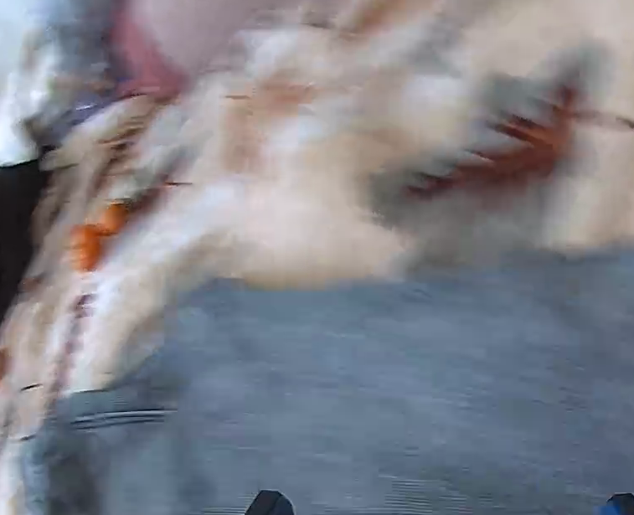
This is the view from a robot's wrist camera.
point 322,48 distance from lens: 0.424 m
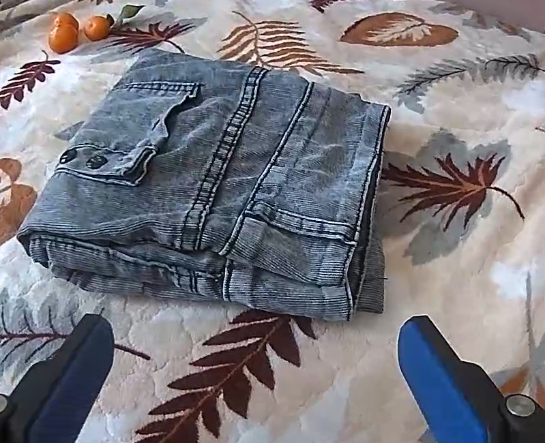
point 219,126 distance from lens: 0.276 m
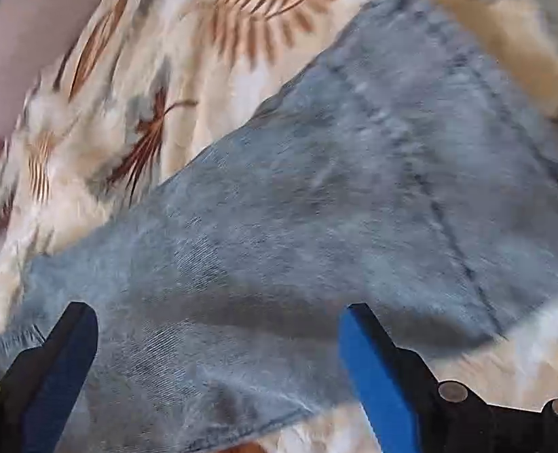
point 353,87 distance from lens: 0.211 m
